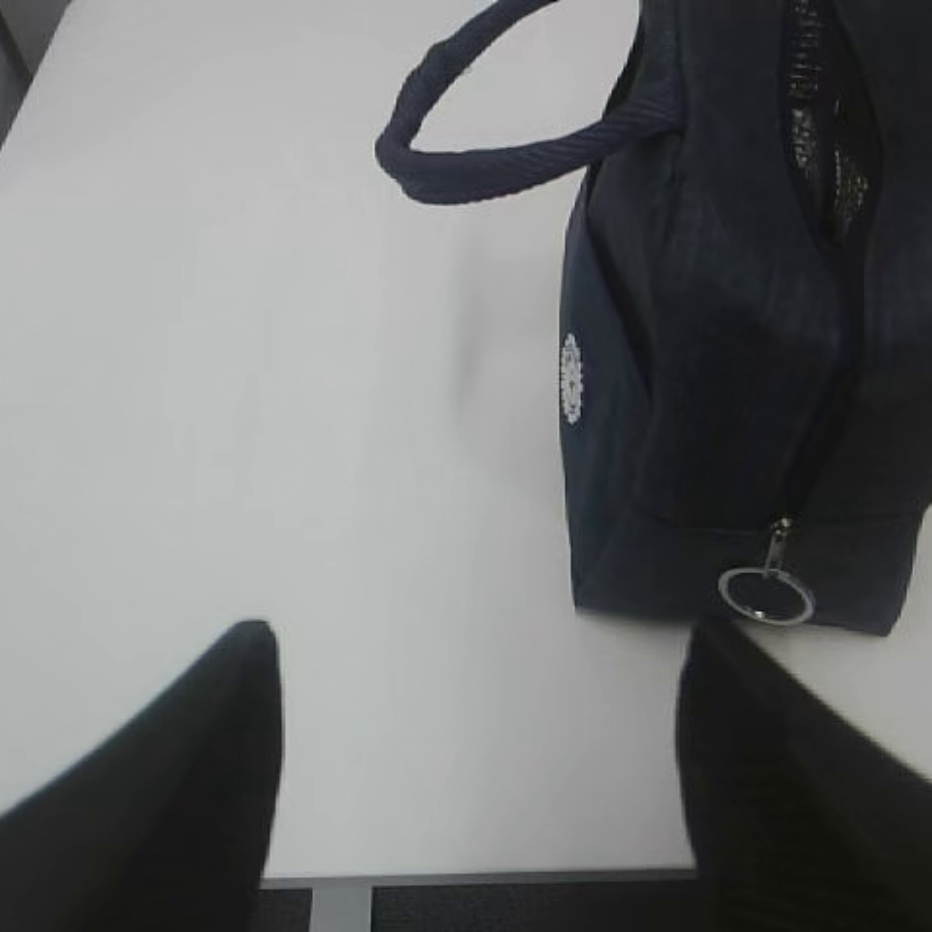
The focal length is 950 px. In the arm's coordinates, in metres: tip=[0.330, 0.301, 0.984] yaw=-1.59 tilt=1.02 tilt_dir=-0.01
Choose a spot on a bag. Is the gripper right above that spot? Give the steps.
Bag: at (816, 224)
Going straight down, the gripper lands: below the image
Gap right in the image ≈ 0.083 m
Gap up in the image ≈ 0.138 m
Image right, in the arm's axes = (cos(yaw), sin(yaw)) = (cos(-1.59), sin(-1.59)) = (-0.019, -1.000)
Image up, in the arm's axes = (-sin(yaw), cos(yaw)) = (1.000, -0.019)
Move = gap right · image right + gap up · image up = 0.083 · (-0.019, -1.000) + 0.138 · (1.000, -0.019) = (0.136, -0.086) m
Goal = tip + move = (0.330, 0.301) + (0.136, -0.086) = (0.466, 0.215) m
Length of the move = √(0.136² + (-0.086)²) = 0.161 m
Lined up (within 0.02 m)? 0.161 ≥ 0.02, so no
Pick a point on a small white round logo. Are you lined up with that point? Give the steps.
Small white round logo: at (569, 358)
Going straight down, the gripper lands: below the image
Gap right in the image ≈ 0.034 m
Gap up in the image ≈ 0.190 m
Image right, in the arm's axes = (cos(yaw), sin(yaw)) = (cos(-1.59), sin(-1.59)) = (-0.019, -1.000)
Image up, in the arm's axes = (-sin(yaw), cos(yaw)) = (1.000, -0.019)
Move = gap right · image right + gap up · image up = 0.034 · (-0.019, -1.000) + 0.190 · (1.000, -0.019) = (0.189, -0.038) m
Goal = tip + move = (0.330, 0.301) + (0.189, -0.038) = (0.519, 0.263) m
Length of the move = √(0.189² + (-0.038)²) = 0.193 m
Lined up (within 0.02 m)? 0.193 ≥ 0.02, so no
